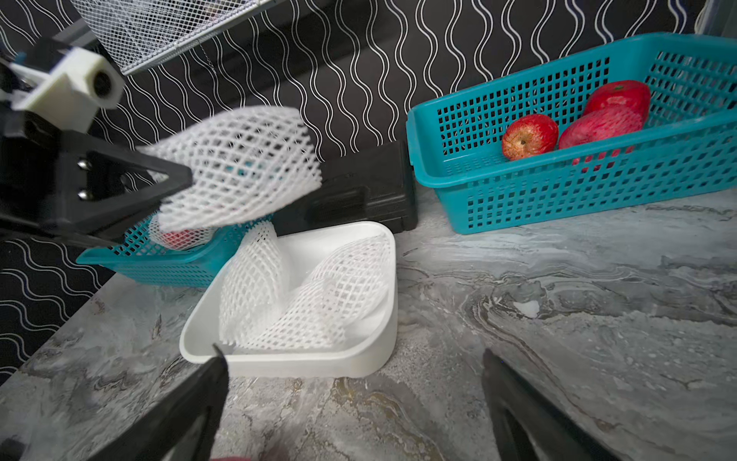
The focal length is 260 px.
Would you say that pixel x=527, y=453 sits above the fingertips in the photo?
No.

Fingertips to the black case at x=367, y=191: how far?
30.9 cm.

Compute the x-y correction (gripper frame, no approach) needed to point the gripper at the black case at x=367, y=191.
Right by 1.1 cm, down by 4.2 cm.

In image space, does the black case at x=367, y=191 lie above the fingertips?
Yes.

